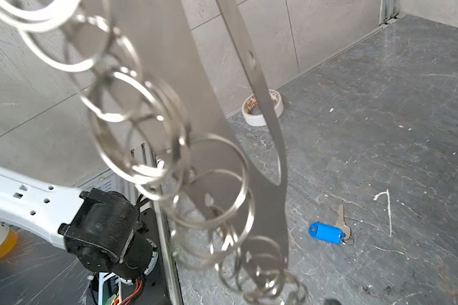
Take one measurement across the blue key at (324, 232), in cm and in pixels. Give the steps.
True size ≈ 4.8 cm
Edges: (309, 228), (343, 237)
Size in the image = √((343 − 309)² + (237 − 228)²) = 35 px
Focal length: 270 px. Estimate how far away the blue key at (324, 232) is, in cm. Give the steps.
Depth = focal length × true size ÷ size in the image = 270 × 4.8 ÷ 35 = 37.0 cm
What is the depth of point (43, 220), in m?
0.32
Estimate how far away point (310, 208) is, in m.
0.41
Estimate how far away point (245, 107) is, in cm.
61.0
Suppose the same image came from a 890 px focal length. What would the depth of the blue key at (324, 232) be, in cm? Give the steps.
Depth = focal length × true size ÷ size in the image = 890 × 4.8 ÷ 35 = 122.1 cm
